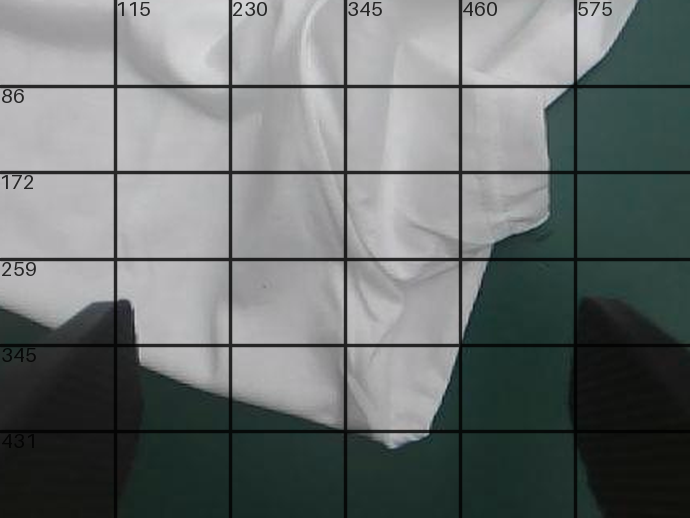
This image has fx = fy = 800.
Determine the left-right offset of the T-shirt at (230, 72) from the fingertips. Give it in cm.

left: 4.5cm

